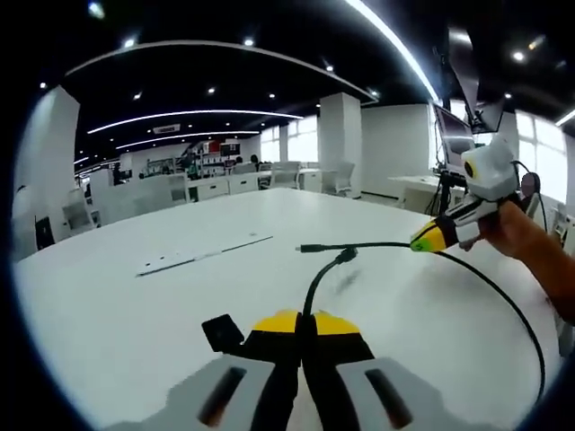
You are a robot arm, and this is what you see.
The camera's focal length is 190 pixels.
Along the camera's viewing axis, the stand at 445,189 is 2 ft out.
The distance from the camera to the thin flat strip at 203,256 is 1 ft.
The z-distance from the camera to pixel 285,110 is 16 ft.
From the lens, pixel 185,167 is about 16 ft away.
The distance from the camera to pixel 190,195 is 6 ft.
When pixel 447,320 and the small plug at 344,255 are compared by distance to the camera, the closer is pixel 447,320.
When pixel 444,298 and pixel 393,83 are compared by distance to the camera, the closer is pixel 444,298.
